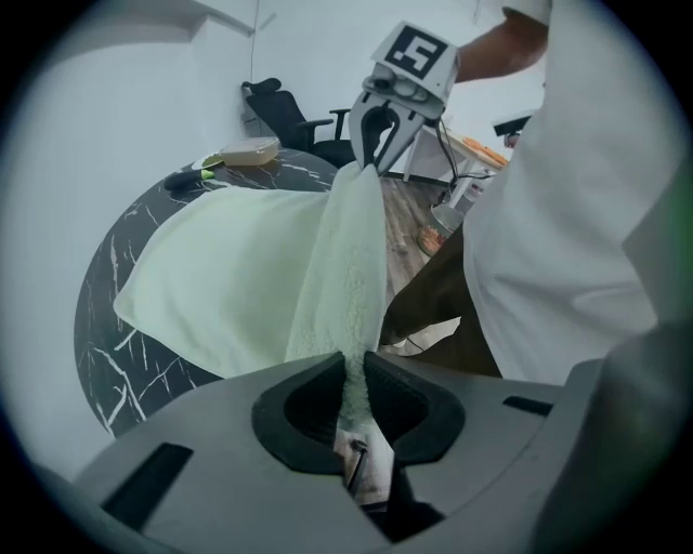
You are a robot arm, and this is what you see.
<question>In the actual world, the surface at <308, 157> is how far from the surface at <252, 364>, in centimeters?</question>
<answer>49.6 cm</answer>
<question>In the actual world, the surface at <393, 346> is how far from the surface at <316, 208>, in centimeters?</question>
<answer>83.7 cm</answer>
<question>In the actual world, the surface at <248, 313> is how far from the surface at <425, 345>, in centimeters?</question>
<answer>98.1 cm</answer>
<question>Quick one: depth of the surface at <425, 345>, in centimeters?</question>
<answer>87.6 cm</answer>
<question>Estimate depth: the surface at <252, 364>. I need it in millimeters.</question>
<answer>140 mm</answer>
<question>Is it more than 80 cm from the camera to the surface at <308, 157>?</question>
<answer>No</answer>
